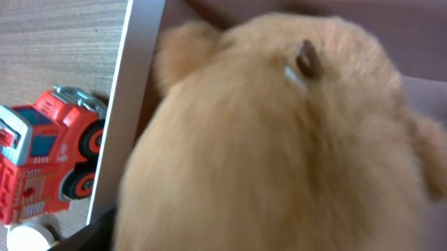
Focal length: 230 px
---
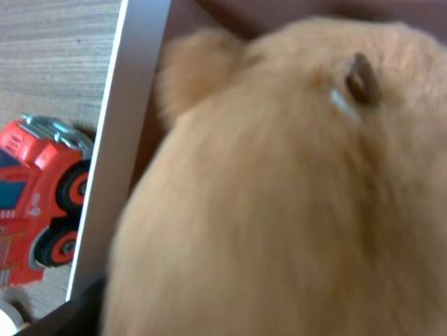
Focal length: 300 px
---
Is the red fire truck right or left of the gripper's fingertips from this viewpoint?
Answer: Left
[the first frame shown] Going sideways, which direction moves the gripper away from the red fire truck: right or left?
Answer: Right
